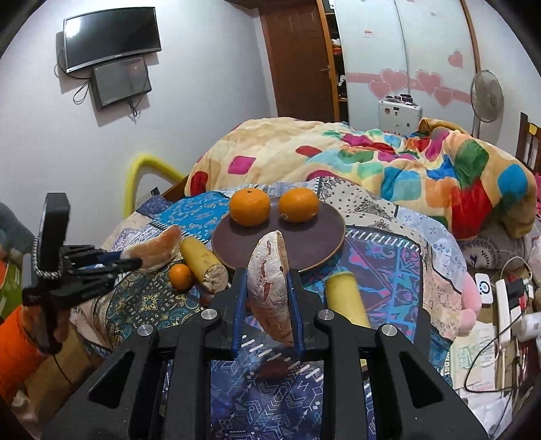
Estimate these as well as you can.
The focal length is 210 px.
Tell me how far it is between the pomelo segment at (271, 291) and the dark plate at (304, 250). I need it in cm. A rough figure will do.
18 cm

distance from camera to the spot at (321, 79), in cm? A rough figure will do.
205 cm

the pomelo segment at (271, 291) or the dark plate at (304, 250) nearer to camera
The pomelo segment

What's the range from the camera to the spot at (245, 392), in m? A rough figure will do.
0.14 m

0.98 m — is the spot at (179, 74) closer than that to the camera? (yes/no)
No

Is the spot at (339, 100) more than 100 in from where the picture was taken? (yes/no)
No

